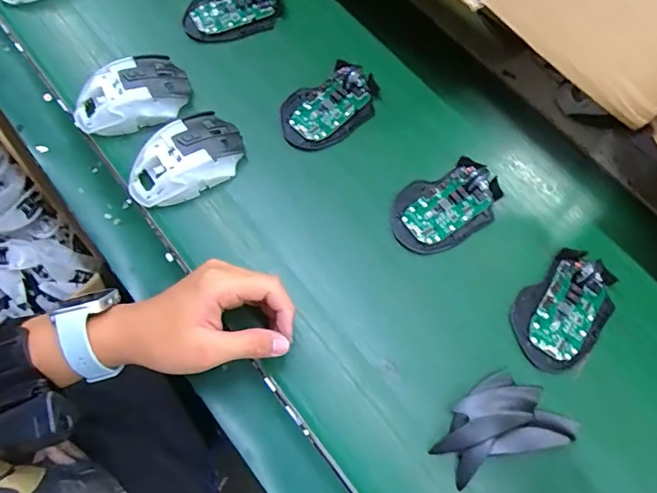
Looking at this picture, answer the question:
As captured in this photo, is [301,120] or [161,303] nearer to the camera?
[161,303]

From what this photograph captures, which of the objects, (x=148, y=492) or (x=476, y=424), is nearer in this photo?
(x=476, y=424)

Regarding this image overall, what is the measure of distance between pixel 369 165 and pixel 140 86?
0.235 metres

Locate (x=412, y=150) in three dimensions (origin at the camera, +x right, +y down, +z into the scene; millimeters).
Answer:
(86, -98, 484)

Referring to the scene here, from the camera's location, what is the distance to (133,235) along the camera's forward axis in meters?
0.434

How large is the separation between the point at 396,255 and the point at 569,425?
20.1 centimetres

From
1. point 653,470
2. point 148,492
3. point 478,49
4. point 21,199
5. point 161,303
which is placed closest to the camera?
point 161,303

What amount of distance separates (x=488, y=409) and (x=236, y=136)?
12.97 inches

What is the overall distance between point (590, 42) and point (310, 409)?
41.6 centimetres

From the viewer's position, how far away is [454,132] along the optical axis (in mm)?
499

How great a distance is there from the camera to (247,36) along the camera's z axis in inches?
20.59

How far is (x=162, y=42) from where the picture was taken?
52.1cm

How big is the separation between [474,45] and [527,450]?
42.8 centimetres

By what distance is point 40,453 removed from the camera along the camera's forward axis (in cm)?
39.2

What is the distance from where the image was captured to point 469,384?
402mm

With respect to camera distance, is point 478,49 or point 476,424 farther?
point 478,49

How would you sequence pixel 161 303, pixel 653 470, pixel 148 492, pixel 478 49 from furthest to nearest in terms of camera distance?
pixel 478 49 > pixel 148 492 > pixel 653 470 > pixel 161 303

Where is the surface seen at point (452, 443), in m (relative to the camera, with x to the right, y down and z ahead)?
(0.098, 0.156, 0.374)

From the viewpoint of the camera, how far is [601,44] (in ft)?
1.414

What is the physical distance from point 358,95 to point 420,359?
0.903 feet

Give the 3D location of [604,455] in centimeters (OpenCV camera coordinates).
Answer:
(23.8, 18.1, 40.8)

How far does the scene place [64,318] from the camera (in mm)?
344

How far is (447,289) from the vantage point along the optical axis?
0.430 m
